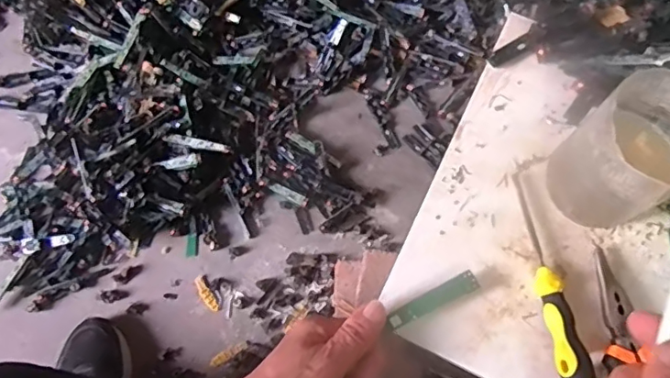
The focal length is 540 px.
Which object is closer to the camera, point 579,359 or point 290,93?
point 579,359

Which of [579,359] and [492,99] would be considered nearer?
[579,359]

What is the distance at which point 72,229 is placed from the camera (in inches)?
31.44

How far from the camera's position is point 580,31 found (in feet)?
1.451

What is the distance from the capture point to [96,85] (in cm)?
87.3

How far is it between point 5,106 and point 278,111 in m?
0.445

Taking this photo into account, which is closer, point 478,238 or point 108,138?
point 478,238

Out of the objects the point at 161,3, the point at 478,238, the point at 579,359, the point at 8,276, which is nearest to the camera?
the point at 579,359

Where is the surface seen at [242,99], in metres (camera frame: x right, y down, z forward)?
(-0.152, -0.146, 0.893)

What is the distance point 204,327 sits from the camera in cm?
79.1

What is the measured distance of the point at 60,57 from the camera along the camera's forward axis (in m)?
0.892

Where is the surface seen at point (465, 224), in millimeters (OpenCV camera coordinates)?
(98, 27, 406)

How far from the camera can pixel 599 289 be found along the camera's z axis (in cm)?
38.9

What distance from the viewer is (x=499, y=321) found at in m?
0.382

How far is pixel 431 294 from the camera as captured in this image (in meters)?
0.377

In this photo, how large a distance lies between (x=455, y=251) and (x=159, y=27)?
0.680m

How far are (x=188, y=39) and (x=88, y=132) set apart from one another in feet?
0.737

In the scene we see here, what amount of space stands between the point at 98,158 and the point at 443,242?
588mm

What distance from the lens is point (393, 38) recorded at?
937mm

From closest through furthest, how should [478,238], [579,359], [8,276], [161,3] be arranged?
[579,359], [478,238], [8,276], [161,3]

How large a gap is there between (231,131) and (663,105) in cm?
63.2

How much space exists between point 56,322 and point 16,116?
0.343 m

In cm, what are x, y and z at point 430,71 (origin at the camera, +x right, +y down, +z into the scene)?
(16.3, -20.1, 93.3)
